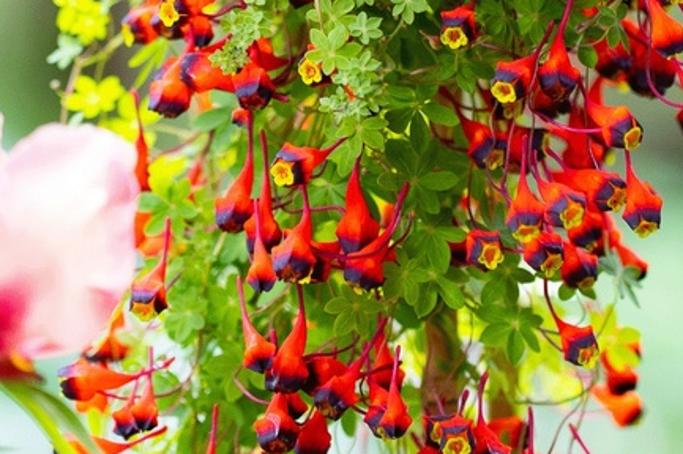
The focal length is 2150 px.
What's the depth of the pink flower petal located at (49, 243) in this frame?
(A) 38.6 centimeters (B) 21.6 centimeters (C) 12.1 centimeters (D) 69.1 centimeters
D

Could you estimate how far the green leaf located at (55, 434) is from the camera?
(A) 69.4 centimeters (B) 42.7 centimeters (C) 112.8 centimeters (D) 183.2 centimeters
A

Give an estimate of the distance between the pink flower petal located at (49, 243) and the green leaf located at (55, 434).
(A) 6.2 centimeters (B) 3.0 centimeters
A

